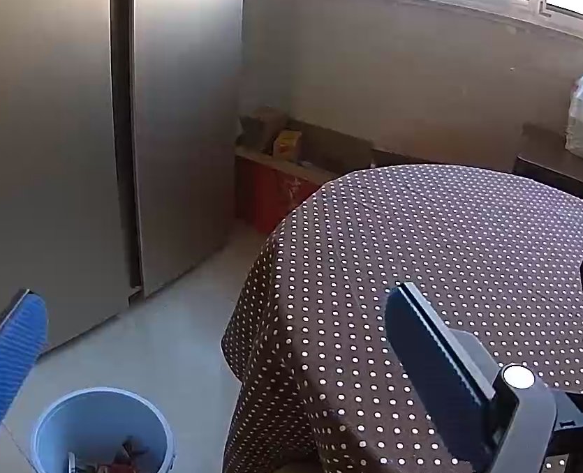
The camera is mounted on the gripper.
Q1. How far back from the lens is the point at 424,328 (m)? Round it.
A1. 0.10m.

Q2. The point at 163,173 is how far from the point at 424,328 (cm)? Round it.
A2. 112cm.

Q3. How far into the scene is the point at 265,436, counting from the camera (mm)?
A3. 376mm.

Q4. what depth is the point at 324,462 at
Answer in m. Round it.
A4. 0.26m.

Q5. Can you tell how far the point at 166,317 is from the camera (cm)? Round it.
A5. 125cm.

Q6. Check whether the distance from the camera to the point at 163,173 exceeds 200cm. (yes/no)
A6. No.

